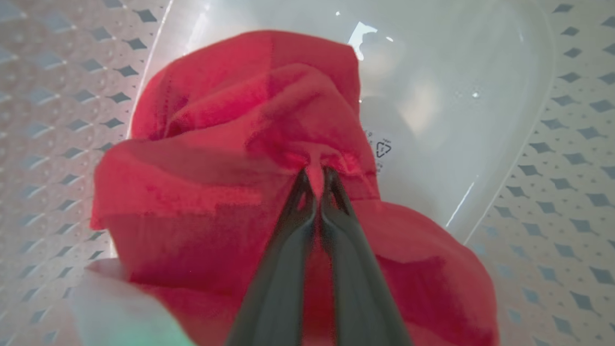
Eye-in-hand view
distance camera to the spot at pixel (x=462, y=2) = 137 mm
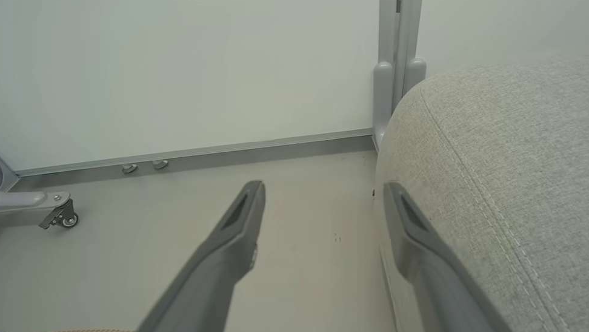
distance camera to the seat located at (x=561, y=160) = 172 mm
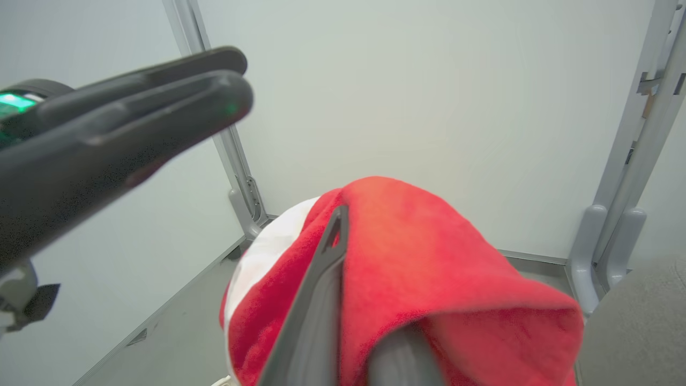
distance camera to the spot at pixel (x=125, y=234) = 541 mm
